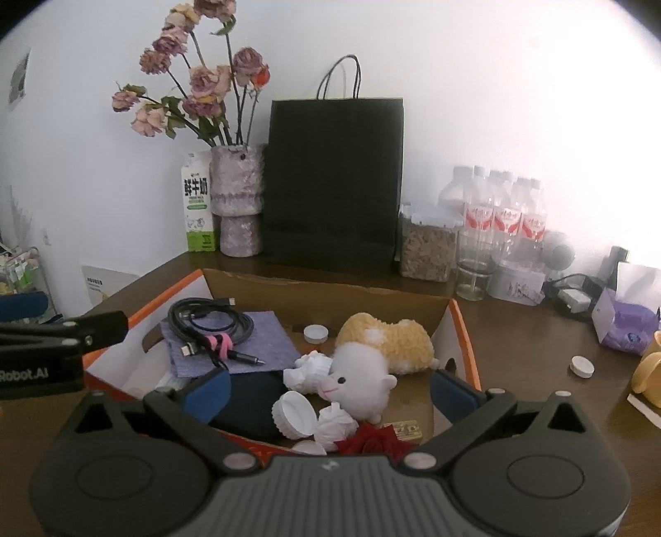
Along the viewing direction, how far away is the red bow at (x=372, y=439)? [inches]
8.4
camera to the surface at (x=291, y=490) distance pls
[inches]
1.9
How far are the surface at (x=219, y=177) and the dark pouch at (x=247, y=401) from each other? [inches]
19.3
Need depth of the surface at (x=346, y=149) from the camera. [inches]
19.5
How far is the surface at (x=159, y=160) to the surface at (x=291, y=490)? [inches]
36.6
Which one's further back, the box at (x=460, y=330) or the worktop at (x=517, y=329)?
worktop
